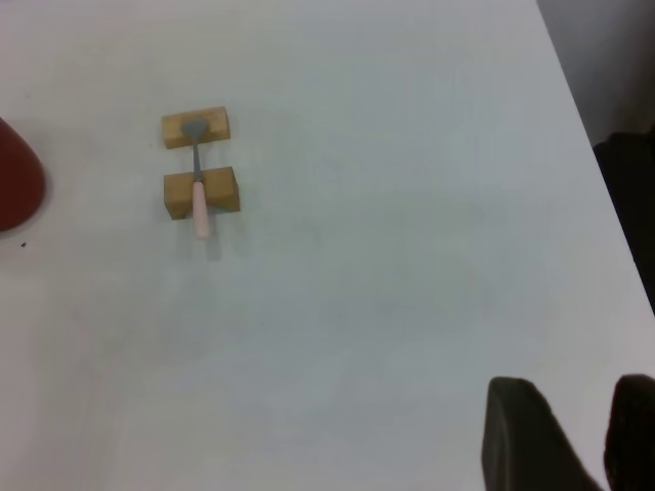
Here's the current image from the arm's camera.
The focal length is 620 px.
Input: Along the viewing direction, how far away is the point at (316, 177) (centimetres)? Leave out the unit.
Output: 57.3
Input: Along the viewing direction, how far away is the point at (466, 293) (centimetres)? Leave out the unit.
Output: 51.4
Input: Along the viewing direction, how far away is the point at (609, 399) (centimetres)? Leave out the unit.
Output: 46.9
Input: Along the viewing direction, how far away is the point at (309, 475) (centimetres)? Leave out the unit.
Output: 44.7
